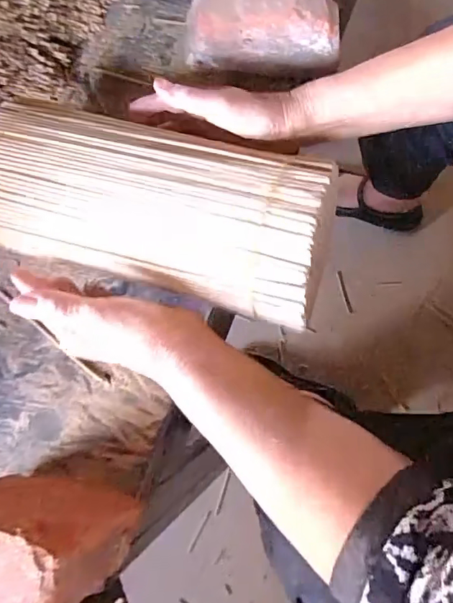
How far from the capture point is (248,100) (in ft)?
1.25

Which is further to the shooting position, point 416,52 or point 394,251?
point 394,251

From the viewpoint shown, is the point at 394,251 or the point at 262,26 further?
the point at 394,251

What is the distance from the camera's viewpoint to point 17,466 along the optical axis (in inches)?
20.34

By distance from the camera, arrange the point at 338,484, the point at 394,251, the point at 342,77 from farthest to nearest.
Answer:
the point at 394,251 > the point at 342,77 > the point at 338,484

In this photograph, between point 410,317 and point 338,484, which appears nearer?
point 338,484

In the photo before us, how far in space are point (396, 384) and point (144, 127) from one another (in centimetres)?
63.0

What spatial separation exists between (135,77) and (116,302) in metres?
0.30

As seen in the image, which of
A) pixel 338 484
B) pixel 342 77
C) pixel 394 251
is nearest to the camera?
pixel 338 484

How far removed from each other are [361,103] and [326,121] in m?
0.04

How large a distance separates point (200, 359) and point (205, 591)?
25.05 inches

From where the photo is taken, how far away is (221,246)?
364 millimetres

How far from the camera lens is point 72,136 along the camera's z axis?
0.41 m

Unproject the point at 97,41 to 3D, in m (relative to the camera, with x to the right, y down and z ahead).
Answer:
(-0.159, -0.321, 0.552)

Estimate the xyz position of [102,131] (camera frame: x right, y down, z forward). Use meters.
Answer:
(-0.107, -0.152, 0.412)

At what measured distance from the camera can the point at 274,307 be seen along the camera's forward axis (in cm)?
37.2

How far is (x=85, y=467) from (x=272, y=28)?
16.91 inches

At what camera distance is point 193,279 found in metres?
0.39

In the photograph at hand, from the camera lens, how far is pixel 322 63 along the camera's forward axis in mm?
444

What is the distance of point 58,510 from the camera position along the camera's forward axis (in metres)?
0.43

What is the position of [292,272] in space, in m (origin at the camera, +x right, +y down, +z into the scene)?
(0.050, -0.026, 0.351)

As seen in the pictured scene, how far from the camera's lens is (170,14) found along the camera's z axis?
531 millimetres
